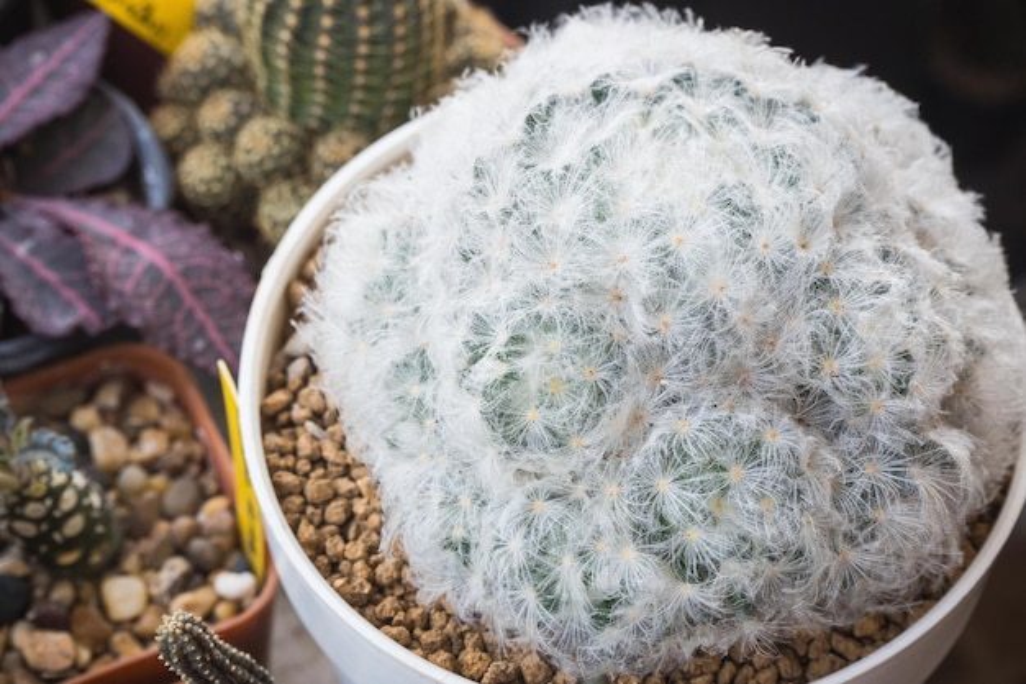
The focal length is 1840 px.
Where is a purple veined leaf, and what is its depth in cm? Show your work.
Pixel: (161, 276)
Edges: (18, 197), (241, 338)
Apparent size = √((241 − 18)² + (338 − 197)²) = 264 px
Actual size ≈ 5.2 cm
Distance from the camera = focal length × actual size / apparent size = 1840 × 5.2 / 264 = 36.2 cm
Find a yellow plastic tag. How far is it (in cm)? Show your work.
Pixel: (243, 483)
Edges: (222, 361), (261, 581)
Apparent size = √((261 − 222)² + (581 − 361)²) = 223 px
Actual size ≈ 4.0 cm
Distance from the camera = focal length × actual size / apparent size = 1840 × 4.0 / 223 = 33.0 cm
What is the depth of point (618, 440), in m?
0.28
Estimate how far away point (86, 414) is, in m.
0.37
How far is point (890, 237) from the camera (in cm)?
29.1
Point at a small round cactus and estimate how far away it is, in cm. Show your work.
Pixel: (204, 68)
Edges: (158, 89), (241, 50)
Apparent size = √((241 − 158)² + (89 − 50)²) = 92 px
Actual size ≈ 2.0 cm
Distance from the camera = focal length × actual size / apparent size = 1840 × 2.0 / 92 = 40.0 cm
